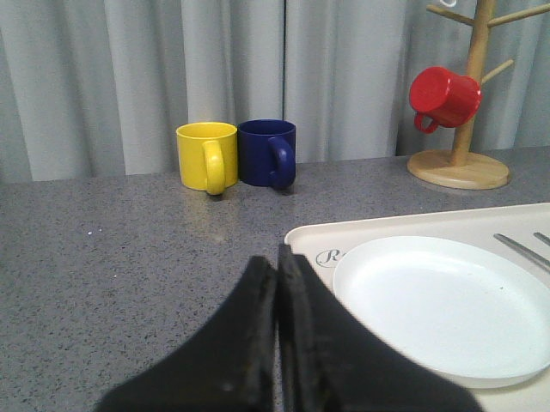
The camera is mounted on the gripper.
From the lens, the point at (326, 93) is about 689 millimeters away.
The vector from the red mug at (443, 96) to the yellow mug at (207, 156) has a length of 321 millimeters.
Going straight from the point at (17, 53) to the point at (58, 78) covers 58 millimeters.
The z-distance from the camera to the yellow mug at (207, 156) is 567 millimeters.
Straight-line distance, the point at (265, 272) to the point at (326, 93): 615 millimeters.
